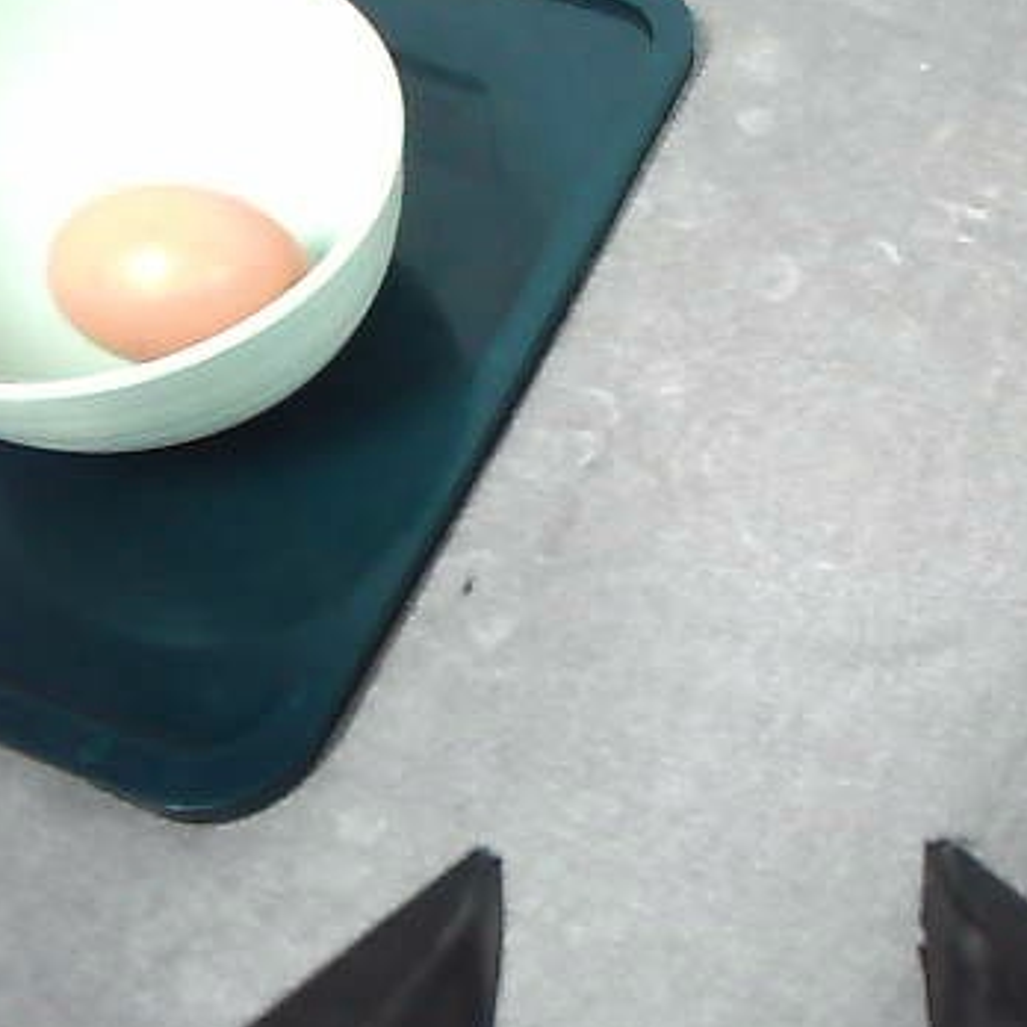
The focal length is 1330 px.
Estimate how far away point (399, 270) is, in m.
0.349
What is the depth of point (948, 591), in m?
0.311
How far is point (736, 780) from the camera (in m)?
0.289
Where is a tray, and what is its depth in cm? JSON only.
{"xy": [163, 624], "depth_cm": 30.1}
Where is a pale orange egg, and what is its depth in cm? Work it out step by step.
Pixel: (157, 264)
Edge pixels: (60, 306), (270, 218)
Size in pixels = sqrt((270 - 60)^2 + (306 - 218)^2) = 228 px
Actual size ≈ 5.2 cm
Distance = focal length * actual size / size in pixels = 1330 * 5.2 / 228 = 30.3 cm
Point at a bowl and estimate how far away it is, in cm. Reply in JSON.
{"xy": [72, 72], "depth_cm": 32.8}
